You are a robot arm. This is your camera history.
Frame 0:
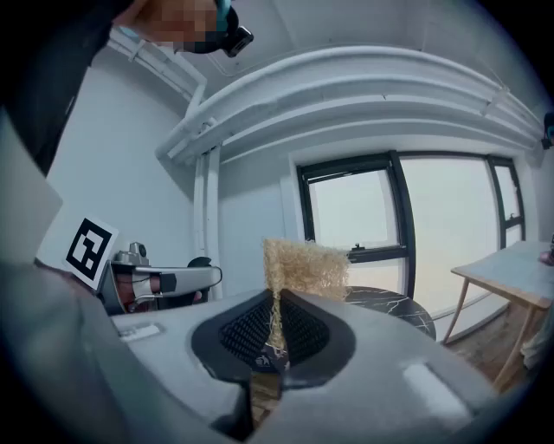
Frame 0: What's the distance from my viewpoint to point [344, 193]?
~1128 mm
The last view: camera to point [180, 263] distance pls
~1069 mm
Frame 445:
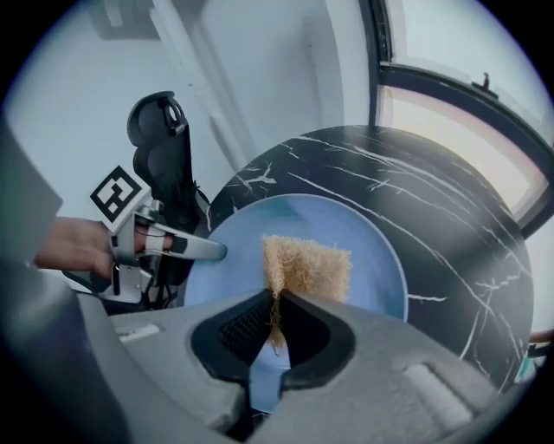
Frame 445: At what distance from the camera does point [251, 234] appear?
~200 mm
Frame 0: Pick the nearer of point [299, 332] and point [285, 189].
Point [299, 332]
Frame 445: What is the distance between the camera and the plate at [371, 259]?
~132 mm
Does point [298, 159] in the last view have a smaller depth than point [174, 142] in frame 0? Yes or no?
Yes
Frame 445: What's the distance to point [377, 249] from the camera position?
~133 mm
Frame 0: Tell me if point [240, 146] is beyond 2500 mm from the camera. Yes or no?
No
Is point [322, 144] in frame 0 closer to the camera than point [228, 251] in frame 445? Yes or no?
No
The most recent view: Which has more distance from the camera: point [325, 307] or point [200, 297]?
Point [200, 297]
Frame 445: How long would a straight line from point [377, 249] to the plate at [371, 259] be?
~15 mm
